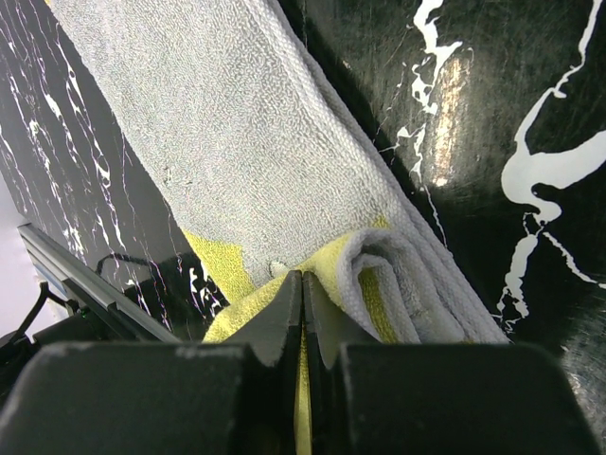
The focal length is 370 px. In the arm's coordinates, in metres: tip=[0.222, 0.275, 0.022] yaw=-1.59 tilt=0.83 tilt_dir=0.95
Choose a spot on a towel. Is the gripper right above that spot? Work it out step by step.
Towel: at (275, 184)
Going straight down, the gripper lands at: (321, 268)
Error right in the picture: about -0.025 m
Error up in the picture: about 0.033 m
Picture right, in the arm's axes = (cos(yaw), sin(yaw)) = (cos(-1.59), sin(-1.59)) = (-0.019, -1.000)
Picture up, in the arm's axes = (-sin(yaw), cos(yaw)) = (1.000, -0.019)
Move = error right * picture right + error up * picture up = -0.025 * (-0.019, -1.000) + 0.033 * (1.000, -0.019) = (0.033, 0.024) m
Goal = tip + move = (0.222, 0.275) + (0.033, 0.024) = (0.255, 0.299) m
Length of the move = sqrt(0.033^2 + 0.024^2) = 0.041 m
Lined up (within 0.02 m)? 0.041 >= 0.02, so no
